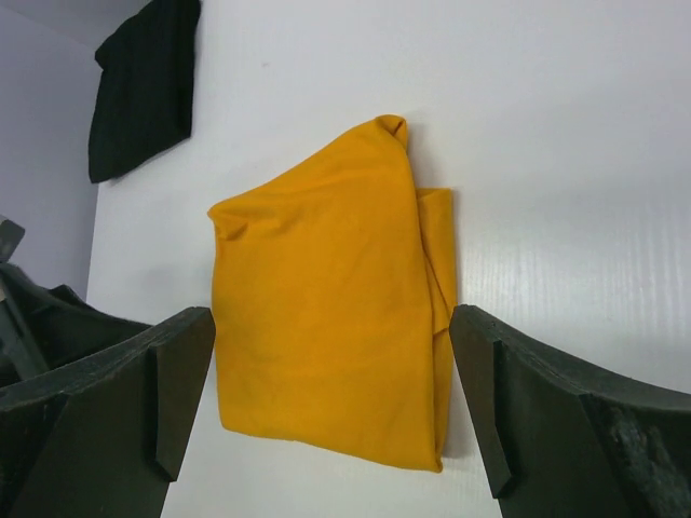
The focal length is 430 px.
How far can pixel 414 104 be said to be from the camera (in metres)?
0.32

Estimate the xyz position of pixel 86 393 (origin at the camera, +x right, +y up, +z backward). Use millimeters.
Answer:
(-48, -24, -78)

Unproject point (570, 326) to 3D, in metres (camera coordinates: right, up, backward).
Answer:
(0.123, -0.036, -0.234)

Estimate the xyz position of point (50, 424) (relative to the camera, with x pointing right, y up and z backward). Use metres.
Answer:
(-0.048, -0.027, -0.068)

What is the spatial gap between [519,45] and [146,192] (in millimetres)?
520

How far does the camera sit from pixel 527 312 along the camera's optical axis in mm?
250

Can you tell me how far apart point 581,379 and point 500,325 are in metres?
0.04

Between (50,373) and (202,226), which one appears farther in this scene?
(202,226)

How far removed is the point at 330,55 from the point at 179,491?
0.47 meters

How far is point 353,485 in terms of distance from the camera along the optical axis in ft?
1.02

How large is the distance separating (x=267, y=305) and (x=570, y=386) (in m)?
0.33

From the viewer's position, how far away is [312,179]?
0.36 meters

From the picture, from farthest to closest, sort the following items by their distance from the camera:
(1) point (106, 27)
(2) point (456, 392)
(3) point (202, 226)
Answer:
(1) point (106, 27) > (3) point (202, 226) > (2) point (456, 392)

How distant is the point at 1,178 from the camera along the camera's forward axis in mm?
659

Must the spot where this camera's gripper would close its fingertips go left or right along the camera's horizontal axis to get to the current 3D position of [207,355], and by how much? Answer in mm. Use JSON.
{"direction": "left", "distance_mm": 41}

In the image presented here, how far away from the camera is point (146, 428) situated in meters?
0.10

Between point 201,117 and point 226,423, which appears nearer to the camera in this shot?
point 226,423

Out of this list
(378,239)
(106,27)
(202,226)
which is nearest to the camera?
(378,239)

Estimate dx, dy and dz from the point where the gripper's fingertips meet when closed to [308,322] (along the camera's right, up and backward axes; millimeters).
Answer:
(-27, -30, -200)

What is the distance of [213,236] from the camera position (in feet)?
1.56

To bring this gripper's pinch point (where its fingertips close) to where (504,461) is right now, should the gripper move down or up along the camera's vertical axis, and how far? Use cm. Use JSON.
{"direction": "down", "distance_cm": 2.9}

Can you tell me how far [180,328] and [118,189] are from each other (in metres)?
0.65

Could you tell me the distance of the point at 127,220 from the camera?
632 millimetres

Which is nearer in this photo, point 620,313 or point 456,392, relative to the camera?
point 620,313

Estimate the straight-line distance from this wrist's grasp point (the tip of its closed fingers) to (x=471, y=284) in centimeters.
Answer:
15.2

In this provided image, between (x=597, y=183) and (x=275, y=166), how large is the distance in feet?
0.94

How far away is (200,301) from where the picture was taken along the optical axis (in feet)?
1.56
